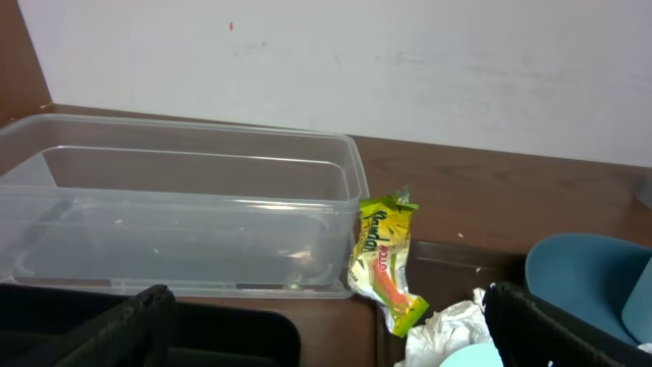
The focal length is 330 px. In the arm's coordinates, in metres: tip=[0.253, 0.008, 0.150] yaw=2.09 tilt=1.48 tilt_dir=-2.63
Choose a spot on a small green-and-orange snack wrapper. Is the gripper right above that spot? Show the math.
Small green-and-orange snack wrapper: at (379, 256)
Where the gripper would land: below the image
Error right in the image ~ 0.053 m
Error up in the image ~ 0.132 m
Image right, in the arm's axes = (cos(yaw), sin(yaw)) = (cos(2.09), sin(2.09)) = (-0.496, 0.868)
Image up, in the arm's axes = (-sin(yaw), cos(yaw)) = (-0.868, -0.496)
Move = error right * image right + error up * image up = 0.053 * (-0.496, 0.868) + 0.132 * (-0.868, -0.496) = (-0.141, -0.019) m
New position = tip + move = (0.253, 0.008) + (-0.141, -0.019) = (0.112, -0.011) m
Distance to move = sqrt((-0.141)**2 + (-0.019)**2) = 0.142 m
Lined up (within 0.02 m)? 0.142 >= 0.02, so no
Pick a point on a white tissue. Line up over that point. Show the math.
White tissue: at (455, 329)
Where the gripper would land: below the image
Error right in the image ~ 0.108 m
Error up in the image ~ 0.086 m
Image right, in the arm's axes = (cos(yaw), sin(yaw)) = (cos(2.09), sin(2.09)) = (-0.496, 0.868)
Image up, in the arm's axes = (-sin(yaw), cos(yaw)) = (-0.868, -0.496)
Move = error right * image right + error up * image up = 0.108 * (-0.496, 0.868) + 0.086 * (-0.868, -0.496) = (-0.128, 0.051) m
New position = tip + move = (0.253, 0.008) + (-0.128, 0.051) = (0.125, 0.059) m
Distance to move = sqrt((-0.128)**2 + 0.051**2) = 0.138 m
Lined up before moving (within 0.02 m)? 0.138 >= 0.02, so no
